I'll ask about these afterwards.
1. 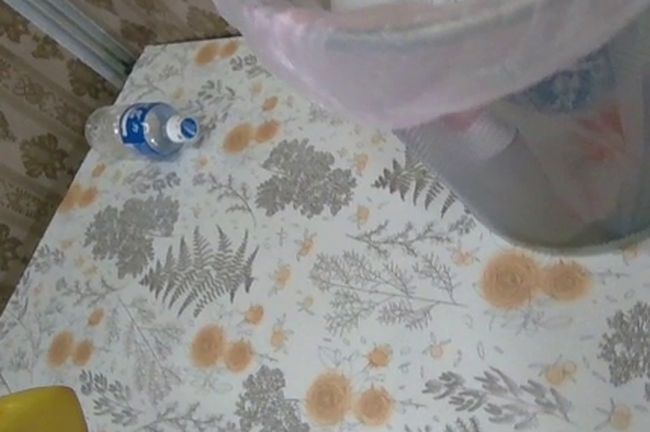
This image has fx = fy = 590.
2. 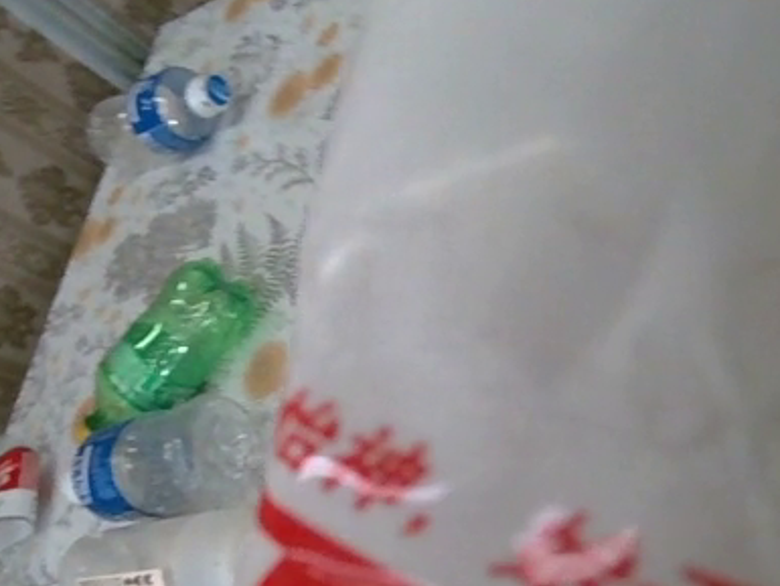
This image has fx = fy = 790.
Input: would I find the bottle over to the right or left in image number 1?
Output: left
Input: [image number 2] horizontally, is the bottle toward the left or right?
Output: left
